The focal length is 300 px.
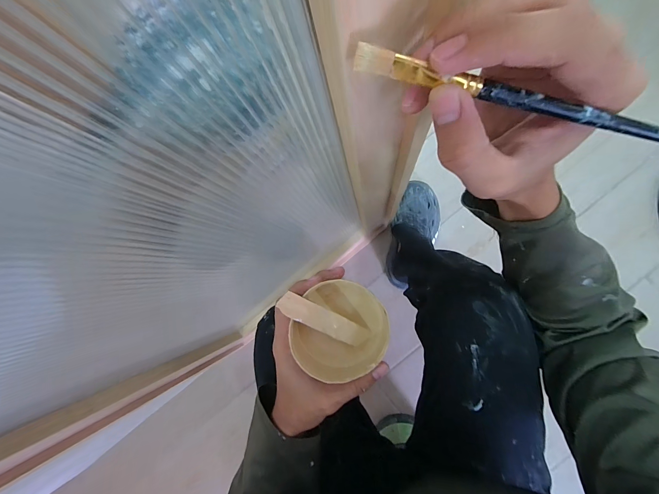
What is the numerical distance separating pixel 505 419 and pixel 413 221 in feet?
1.552

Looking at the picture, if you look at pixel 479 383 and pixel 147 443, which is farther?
pixel 147 443

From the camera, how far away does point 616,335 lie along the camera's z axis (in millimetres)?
266

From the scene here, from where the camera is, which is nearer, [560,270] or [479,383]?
[560,270]

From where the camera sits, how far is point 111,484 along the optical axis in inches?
35.72

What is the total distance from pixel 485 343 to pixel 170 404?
909mm

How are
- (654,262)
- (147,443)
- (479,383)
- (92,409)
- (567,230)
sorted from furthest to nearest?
(147,443) → (654,262) → (92,409) → (479,383) → (567,230)

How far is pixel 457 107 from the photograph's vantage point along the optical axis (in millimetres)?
122

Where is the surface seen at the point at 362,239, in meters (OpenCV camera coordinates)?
(0.088, -0.019, 0.793)

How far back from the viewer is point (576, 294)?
265 mm

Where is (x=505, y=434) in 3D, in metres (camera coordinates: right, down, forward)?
(0.177, 0.189, 0.303)

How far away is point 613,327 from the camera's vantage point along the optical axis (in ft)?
0.885

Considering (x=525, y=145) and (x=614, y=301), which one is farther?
(x=614, y=301)

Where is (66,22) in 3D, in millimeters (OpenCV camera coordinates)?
(-545, -466, 623)

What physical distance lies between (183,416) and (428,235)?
2.758ft

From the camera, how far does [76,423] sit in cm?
37.1

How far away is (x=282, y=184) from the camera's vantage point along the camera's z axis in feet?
3.219

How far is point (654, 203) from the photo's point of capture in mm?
701

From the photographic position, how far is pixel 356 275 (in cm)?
80.9

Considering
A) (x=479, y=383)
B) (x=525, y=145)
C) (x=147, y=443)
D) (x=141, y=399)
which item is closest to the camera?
(x=525, y=145)

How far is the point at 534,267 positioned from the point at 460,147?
191 mm

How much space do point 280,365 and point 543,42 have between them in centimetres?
27.6

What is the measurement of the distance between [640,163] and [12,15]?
1362mm
